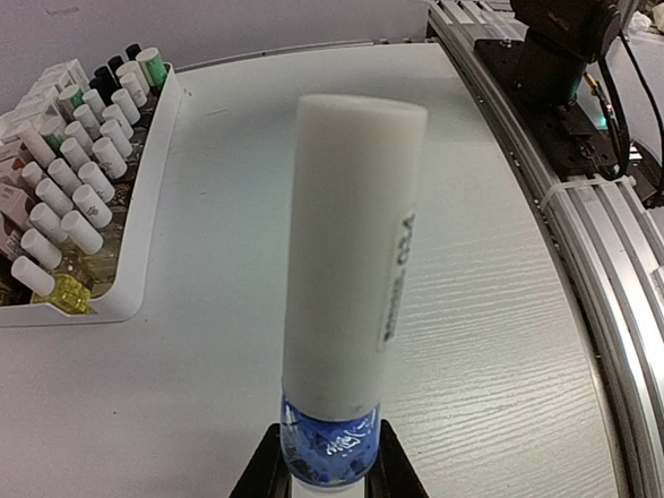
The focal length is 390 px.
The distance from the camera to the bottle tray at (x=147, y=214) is 26.9 cm.
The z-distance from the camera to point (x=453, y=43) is 38.8 cm.
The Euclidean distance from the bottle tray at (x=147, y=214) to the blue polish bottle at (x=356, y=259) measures 27.0 cm.
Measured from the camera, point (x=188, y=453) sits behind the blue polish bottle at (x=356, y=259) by 15.5 cm.
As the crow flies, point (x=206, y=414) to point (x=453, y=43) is 43.8 cm.
